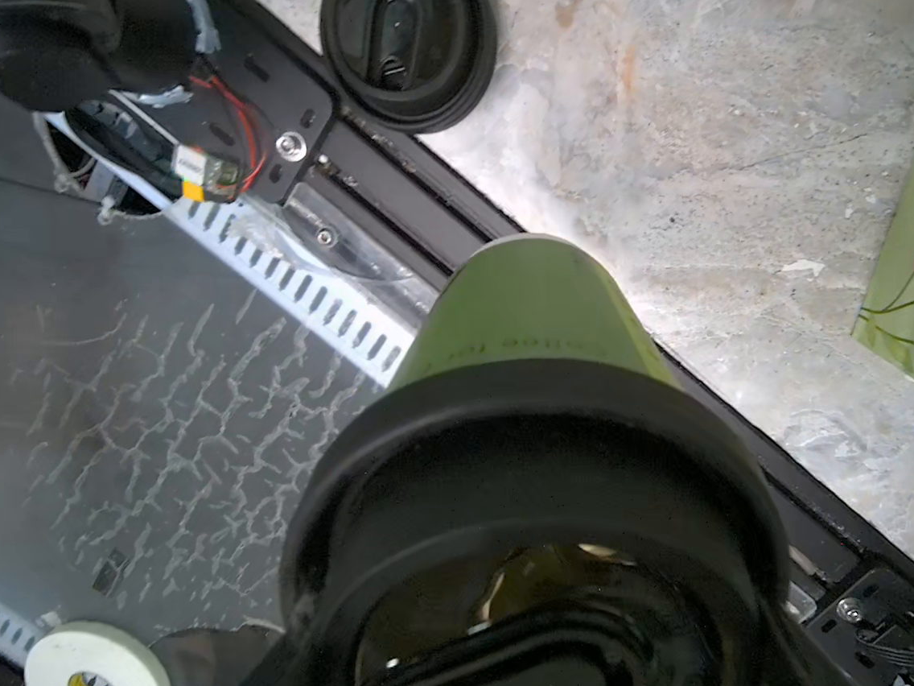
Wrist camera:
- the lid at (409, 27) depth estimate: 10.5 in
- shift to point the gripper at the lid at (409, 27): 2.5 in to the left; 3.4 in up
